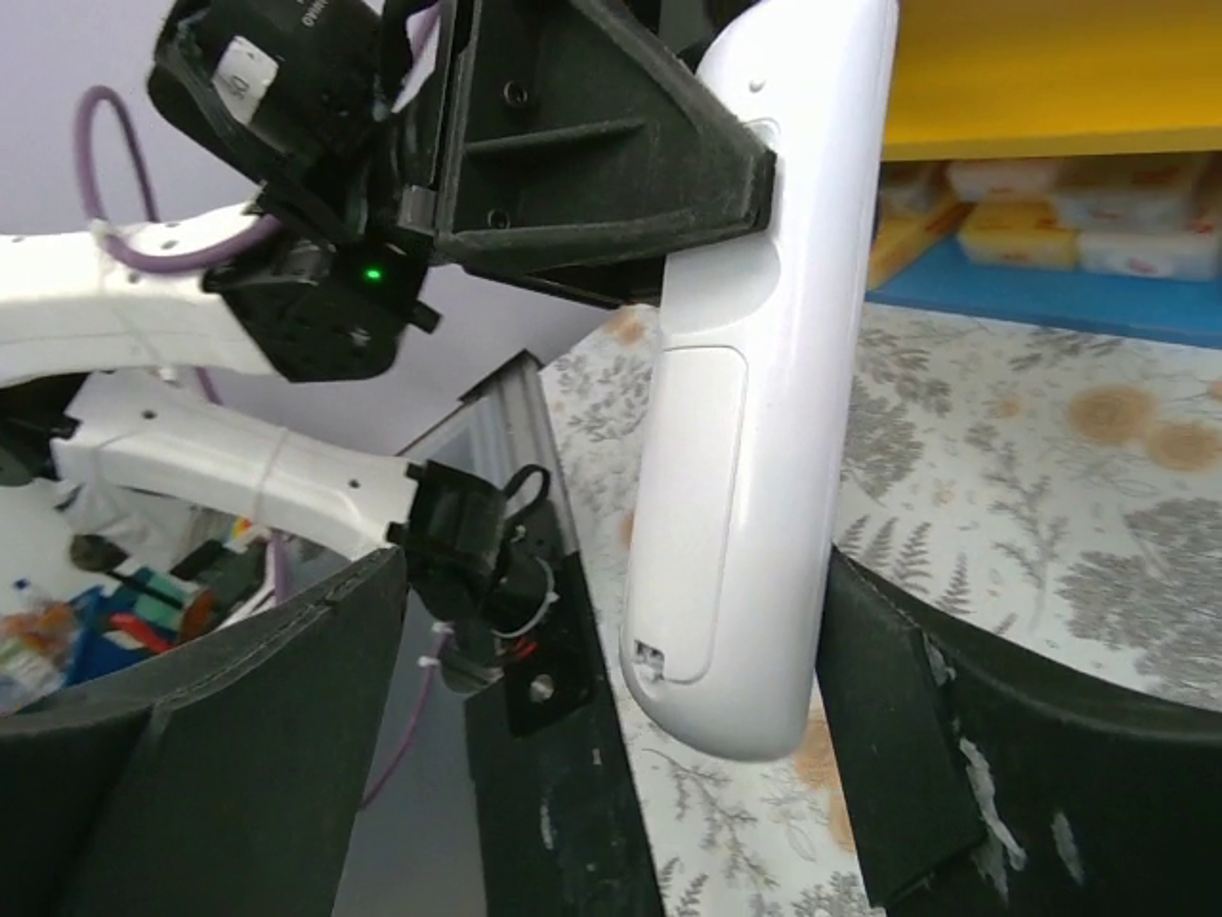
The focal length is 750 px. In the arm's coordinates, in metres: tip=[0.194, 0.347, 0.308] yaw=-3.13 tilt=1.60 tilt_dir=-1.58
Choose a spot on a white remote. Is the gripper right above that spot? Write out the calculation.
White remote: at (760, 310)
Where the gripper would land: (614, 571)
Gap right in the picture ≈ 0.049 m
Gap up in the picture ≈ 0.017 m
Picture right, in the arm's axes = (cos(yaw), sin(yaw)) = (cos(-3.13), sin(-3.13)) = (-1.000, -0.012)
Picture up, in the arm's axes = (-sin(yaw), cos(yaw)) = (0.012, -1.000)
Move = gap right × picture right + gap up × picture up = 0.049 × (-1.000, -0.012) + 0.017 × (0.012, -1.000) = (-0.049, -0.018) m
Target = tip + move = (0.194, 0.347) + (-0.049, -0.018) = (0.145, 0.329) m
Distance to move = √((-0.049)² + (-0.018)²) = 0.052 m
Lined up (within 0.02 m)? 0.052 ≥ 0.02, so no
